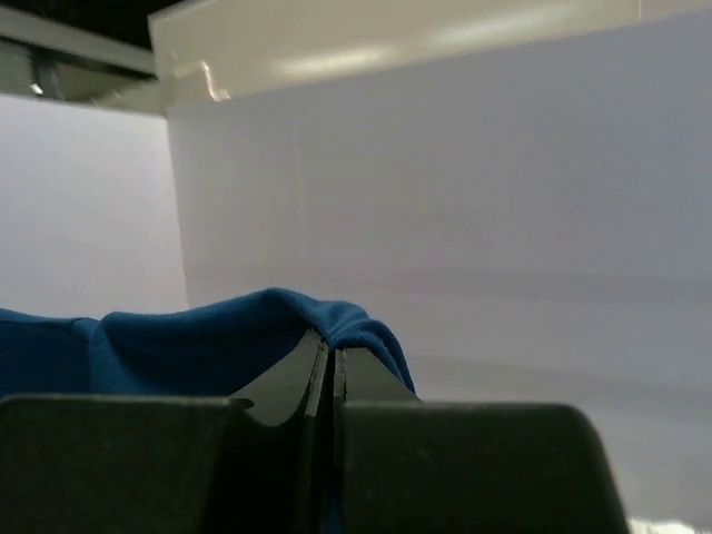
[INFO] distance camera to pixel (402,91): 33.0 inches
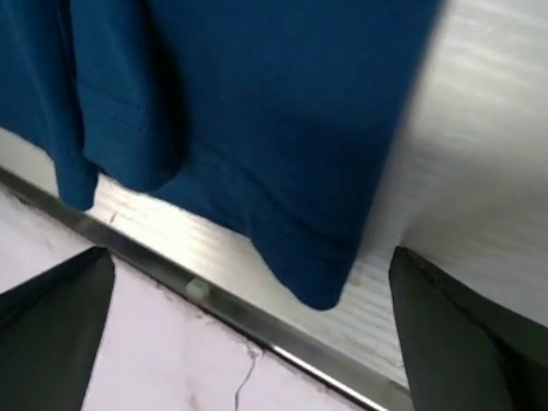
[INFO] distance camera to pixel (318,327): 7.1 inches
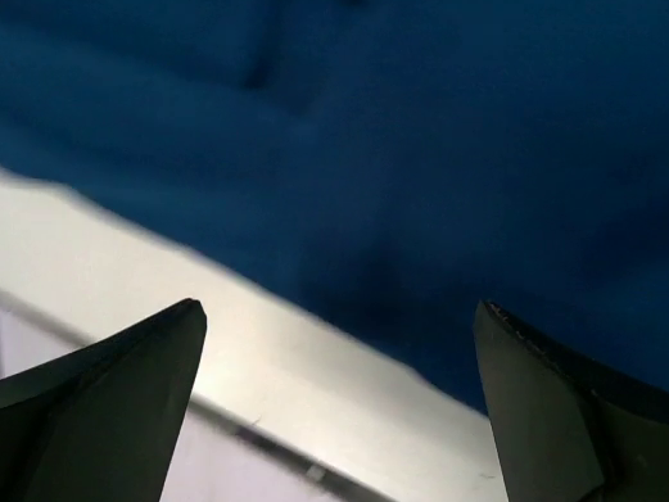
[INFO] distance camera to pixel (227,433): 11.7 inches
